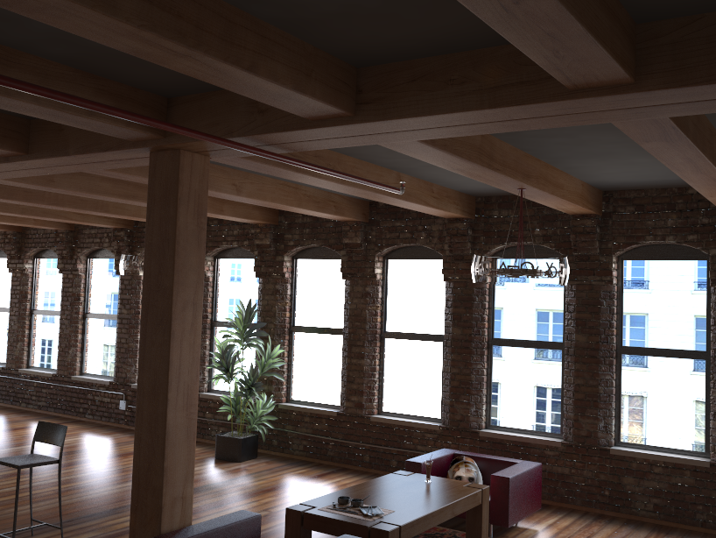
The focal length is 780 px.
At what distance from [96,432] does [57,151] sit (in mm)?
7115

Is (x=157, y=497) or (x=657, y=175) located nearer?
(x=157, y=497)

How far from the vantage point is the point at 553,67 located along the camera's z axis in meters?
3.23

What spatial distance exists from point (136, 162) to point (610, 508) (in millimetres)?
5899

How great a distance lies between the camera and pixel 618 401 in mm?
8315

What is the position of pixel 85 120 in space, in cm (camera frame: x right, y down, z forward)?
(-161, -88, 454)

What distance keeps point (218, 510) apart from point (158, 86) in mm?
4612

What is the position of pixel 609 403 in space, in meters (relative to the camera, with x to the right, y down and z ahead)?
(2.66, 1.42, 8.27)

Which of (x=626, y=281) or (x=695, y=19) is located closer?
(x=695, y=19)

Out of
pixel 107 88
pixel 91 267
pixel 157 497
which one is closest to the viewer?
pixel 107 88

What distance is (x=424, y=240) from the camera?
9.44 meters

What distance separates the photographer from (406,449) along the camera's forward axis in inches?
372

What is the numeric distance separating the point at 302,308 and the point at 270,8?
750 centimetres

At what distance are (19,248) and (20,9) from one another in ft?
39.7

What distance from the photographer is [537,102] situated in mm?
3661

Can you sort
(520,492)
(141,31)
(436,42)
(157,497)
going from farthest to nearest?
1. (520,492)
2. (157,497)
3. (436,42)
4. (141,31)

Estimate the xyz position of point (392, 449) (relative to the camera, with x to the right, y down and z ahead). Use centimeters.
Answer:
(42, 222, 957)

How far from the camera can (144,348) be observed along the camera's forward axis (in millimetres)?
5176

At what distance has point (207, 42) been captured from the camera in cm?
324

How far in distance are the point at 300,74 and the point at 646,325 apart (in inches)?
227

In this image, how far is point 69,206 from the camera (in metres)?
9.53

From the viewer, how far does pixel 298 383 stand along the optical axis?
34.8 ft

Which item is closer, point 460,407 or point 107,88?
point 107,88
